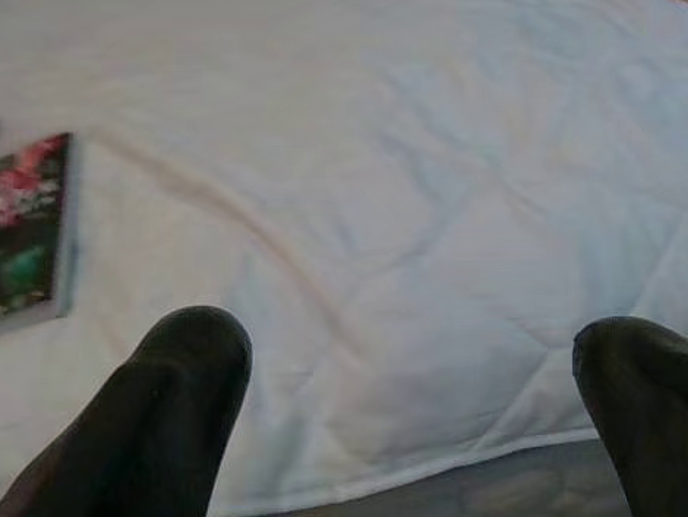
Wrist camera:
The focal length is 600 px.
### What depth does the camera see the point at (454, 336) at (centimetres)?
Approx. 33.5 cm

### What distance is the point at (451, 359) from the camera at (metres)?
Approx. 0.331 m

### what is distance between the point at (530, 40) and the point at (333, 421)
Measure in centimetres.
Approx. 32.3 cm

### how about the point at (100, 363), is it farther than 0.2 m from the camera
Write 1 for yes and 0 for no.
1

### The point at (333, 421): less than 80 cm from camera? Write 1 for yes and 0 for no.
1

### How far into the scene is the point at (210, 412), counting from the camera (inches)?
Approx. 3.3 in

